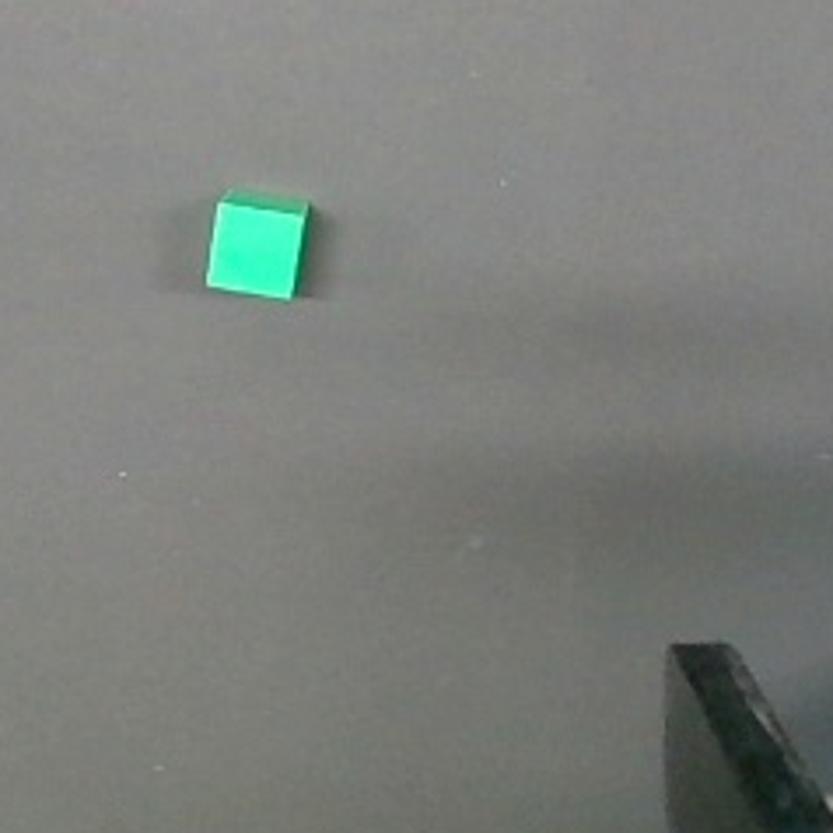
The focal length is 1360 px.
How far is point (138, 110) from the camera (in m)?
0.576
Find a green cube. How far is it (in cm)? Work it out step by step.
Position in the image: (260, 229)
Opposite edges: (250, 291), (265, 198)
Size in the image = √((265 - 250)² + (291 - 198)²) = 94 px
Real size ≈ 3.8 cm
Depth = focal length × real size / size in the image = 1360 × 3.8 / 94 = 55.0 cm
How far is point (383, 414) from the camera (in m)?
0.594
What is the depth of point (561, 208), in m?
0.577
